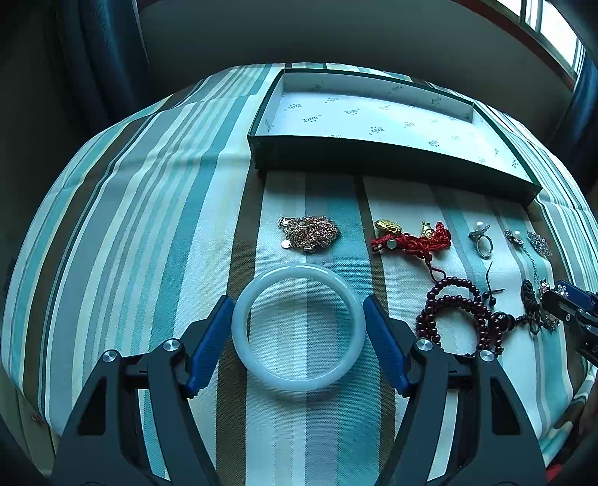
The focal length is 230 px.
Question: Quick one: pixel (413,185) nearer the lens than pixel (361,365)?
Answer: No

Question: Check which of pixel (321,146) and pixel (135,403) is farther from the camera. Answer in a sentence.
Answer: Between pixel (321,146) and pixel (135,403), the greater distance from the camera belongs to pixel (321,146).

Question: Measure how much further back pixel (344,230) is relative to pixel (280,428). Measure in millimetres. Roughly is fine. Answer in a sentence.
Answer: How much farther pixel (344,230) is than pixel (280,428) from the camera: 66 mm.

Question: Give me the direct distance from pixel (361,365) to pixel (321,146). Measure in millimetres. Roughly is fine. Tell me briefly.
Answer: As the crow flies, pixel (361,365) to pixel (321,146) is 151 mm.

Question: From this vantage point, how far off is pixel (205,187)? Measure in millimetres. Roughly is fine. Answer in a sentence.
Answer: From the look of it, pixel (205,187) is 183 mm from the camera.

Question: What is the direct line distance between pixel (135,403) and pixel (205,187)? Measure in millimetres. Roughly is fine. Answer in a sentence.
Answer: Taking depth into account, pixel (135,403) and pixel (205,187) are 170 mm apart.

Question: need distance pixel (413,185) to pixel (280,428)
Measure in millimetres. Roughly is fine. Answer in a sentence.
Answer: A straight line from pixel (413,185) to pixel (280,428) would be 206 mm long.

